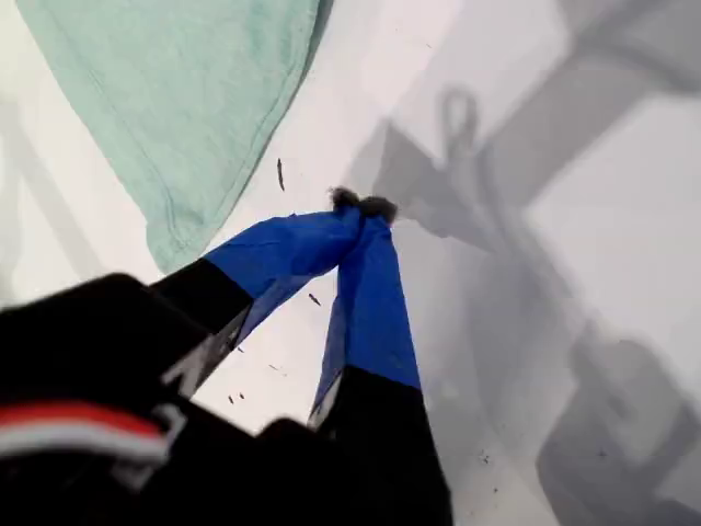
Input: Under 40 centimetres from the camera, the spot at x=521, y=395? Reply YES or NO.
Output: YES
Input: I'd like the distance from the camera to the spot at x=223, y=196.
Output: 21.8 centimetres
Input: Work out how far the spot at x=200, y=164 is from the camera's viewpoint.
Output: 21.7 centimetres
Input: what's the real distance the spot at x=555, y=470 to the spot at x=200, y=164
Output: 17.0 centimetres
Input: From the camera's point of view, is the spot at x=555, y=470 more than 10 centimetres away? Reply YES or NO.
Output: YES
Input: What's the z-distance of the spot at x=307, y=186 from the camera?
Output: 18.5 centimetres
